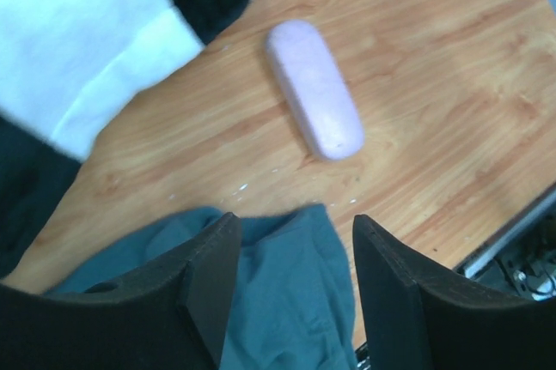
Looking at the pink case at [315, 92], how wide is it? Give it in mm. Approximately 63 millimetres.
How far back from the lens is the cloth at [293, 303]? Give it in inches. 14.1 inches or so.
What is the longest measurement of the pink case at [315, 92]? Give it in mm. Best guess, 157 millimetres.
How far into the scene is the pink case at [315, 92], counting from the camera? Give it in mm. The depth is 383 millimetres.
